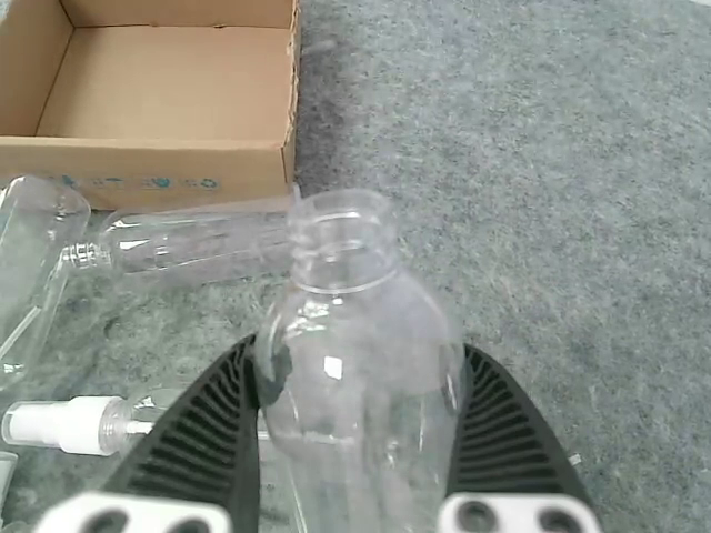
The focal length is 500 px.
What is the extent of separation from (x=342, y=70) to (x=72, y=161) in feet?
0.573

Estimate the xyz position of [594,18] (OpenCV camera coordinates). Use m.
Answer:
(0.160, -0.174, 0.351)

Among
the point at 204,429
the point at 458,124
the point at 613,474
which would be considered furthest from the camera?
the point at 458,124

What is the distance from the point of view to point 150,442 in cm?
9.0

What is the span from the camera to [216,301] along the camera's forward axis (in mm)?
257

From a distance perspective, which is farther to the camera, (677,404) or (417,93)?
(417,93)

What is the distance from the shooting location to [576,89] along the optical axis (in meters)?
0.321

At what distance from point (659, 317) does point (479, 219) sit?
4.00 inches

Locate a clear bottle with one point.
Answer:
(350, 322)

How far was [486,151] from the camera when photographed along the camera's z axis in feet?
0.980

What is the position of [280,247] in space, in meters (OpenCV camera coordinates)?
(-0.046, -0.011, 0.268)

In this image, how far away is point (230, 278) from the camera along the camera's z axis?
0.262m

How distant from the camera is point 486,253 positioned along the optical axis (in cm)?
26.8

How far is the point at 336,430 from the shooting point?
4.76 inches

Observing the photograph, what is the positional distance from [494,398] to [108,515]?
0.073 m

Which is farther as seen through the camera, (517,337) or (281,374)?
(517,337)

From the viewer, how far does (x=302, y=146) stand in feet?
0.990

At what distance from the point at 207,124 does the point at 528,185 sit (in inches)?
7.70
